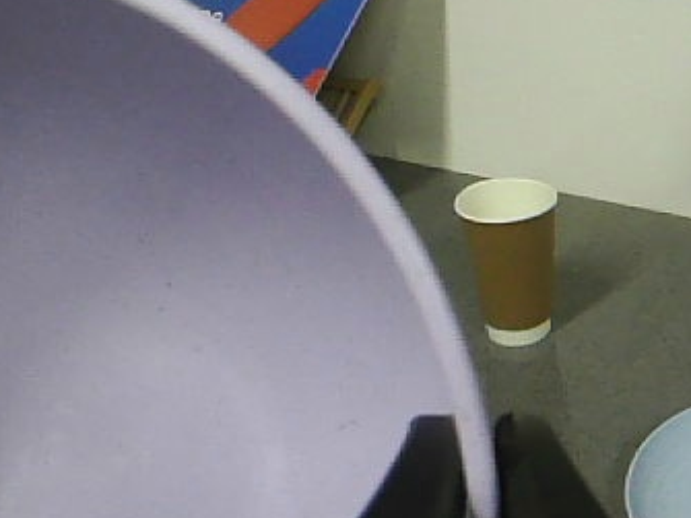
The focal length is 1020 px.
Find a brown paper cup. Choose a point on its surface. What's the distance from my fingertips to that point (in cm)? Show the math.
Where the fingertips would meet: at (482, 487), depth: about 12.0 cm
Brown paper cup: at (510, 215), depth: about 89.5 cm
Forward = object depth - fingertip depth = 89.5 - 12.0 = 77.5 cm
Right of the fingertips: about 2.5 cm
Down from the fingertips: about -4.6 cm
Straight-line distance = sqrt(forward^2 + right^2 + down^2) = sqrt(77.5^2 + 2.5^2 + (-4.6)^2) = 77.7 cm
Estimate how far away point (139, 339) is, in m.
0.165
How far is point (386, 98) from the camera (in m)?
1.295
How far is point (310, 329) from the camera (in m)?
0.155
